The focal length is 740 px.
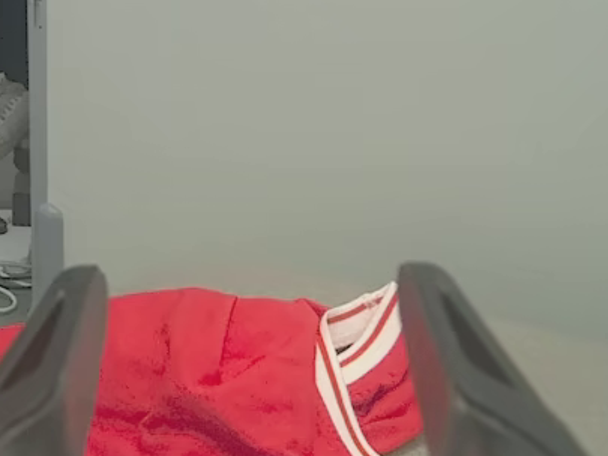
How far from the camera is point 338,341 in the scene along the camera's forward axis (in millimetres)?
404

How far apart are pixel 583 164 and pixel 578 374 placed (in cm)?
33.4

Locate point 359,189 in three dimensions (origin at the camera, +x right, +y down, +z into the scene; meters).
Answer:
(0.061, -0.040, 0.824)

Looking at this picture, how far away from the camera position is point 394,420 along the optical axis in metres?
0.372

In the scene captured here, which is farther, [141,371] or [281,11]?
[281,11]

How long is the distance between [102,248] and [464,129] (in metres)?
0.473

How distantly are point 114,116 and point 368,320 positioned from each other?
0.566 metres

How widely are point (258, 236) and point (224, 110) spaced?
15.4cm

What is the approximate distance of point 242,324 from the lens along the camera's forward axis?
366mm

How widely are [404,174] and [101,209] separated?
384mm

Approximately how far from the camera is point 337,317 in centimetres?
40.8

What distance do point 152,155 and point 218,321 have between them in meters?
0.558

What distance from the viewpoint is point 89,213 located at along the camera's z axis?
0.938 m

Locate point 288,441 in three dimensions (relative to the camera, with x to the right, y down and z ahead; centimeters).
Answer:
(-0.6, 8.9, 31.6)

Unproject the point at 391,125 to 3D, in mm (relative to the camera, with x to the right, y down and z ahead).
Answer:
(92, -107, 789)

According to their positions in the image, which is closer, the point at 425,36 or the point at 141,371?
the point at 141,371

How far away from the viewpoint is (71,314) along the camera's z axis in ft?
0.302

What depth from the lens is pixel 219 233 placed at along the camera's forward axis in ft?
2.931

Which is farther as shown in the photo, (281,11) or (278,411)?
(281,11)

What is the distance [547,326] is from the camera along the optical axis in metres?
0.818

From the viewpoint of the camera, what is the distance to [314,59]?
786 mm
